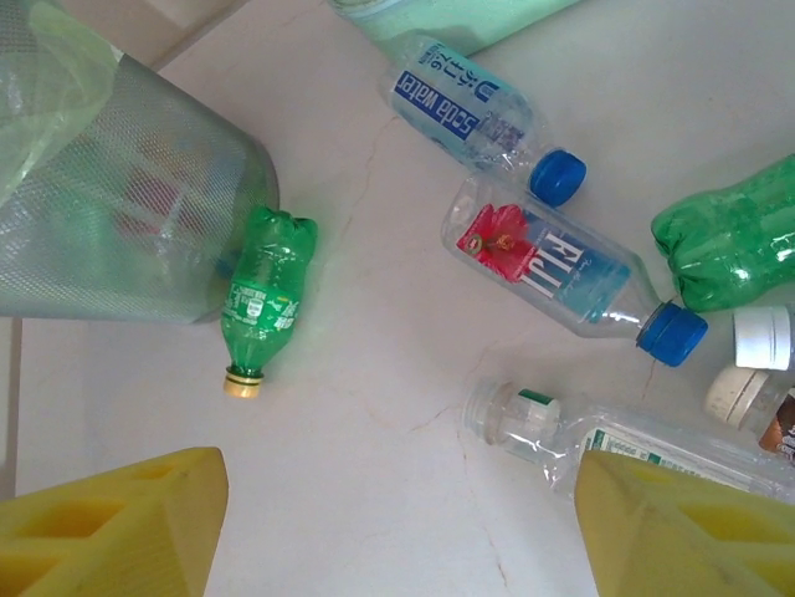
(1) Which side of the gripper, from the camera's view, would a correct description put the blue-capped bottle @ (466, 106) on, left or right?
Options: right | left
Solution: right
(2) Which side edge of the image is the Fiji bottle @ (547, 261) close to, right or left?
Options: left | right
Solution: right
